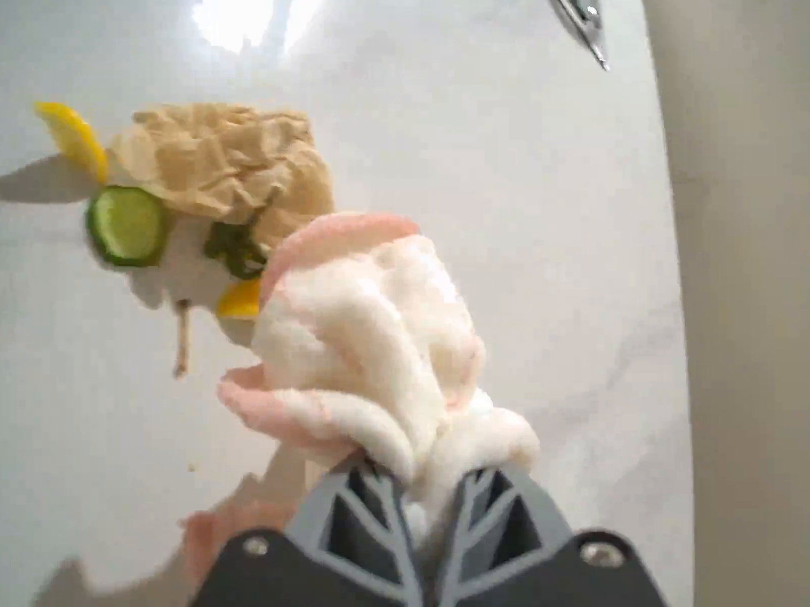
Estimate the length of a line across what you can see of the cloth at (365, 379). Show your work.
Physical size ≈ 5.0 cm
Edge pixels: (272, 437), (470, 314)
Apparent size = √((470 - 272)² + (437 - 314)²) = 233 px
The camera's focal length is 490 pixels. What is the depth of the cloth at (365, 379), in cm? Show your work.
Distance = focal length · physical size / apparent size = 490 · 5.0 / 233 = 10.5 cm
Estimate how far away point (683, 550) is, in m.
0.586
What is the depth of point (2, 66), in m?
0.142
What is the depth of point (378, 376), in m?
0.098
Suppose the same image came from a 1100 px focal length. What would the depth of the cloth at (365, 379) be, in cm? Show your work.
Distance = focal length · physical size / apparent size = 1100 · 5.0 / 233 = 23.6 cm
